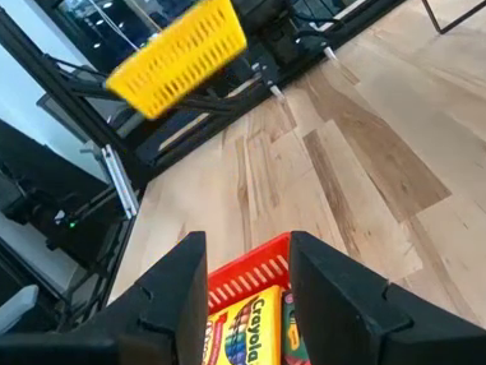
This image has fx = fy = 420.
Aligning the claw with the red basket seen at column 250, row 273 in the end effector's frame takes 1.4 centimetres right and 12.0 centimetres down.
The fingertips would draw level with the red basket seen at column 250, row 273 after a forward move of 16.9 centimetres.
